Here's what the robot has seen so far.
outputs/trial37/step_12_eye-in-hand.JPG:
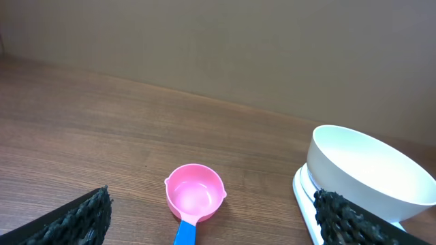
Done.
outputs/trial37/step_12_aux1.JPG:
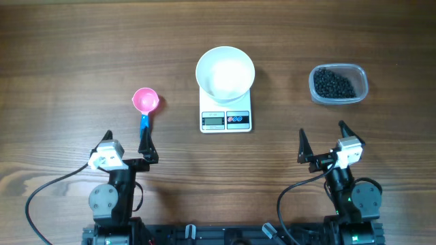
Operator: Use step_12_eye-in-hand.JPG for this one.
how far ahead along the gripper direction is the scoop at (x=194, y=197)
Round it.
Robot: 0.15 metres
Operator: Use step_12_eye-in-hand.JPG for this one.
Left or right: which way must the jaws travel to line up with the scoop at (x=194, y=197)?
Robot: left
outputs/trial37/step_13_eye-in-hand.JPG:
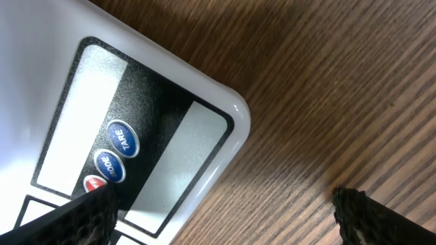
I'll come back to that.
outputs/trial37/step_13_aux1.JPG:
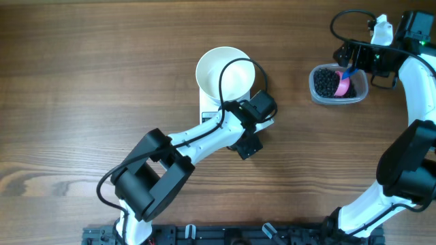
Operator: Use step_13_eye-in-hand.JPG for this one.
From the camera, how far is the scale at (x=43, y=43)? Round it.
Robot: 0.07 metres
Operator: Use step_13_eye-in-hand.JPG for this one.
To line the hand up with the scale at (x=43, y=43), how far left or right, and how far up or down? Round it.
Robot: left: 0.06 metres and up: 0.06 metres
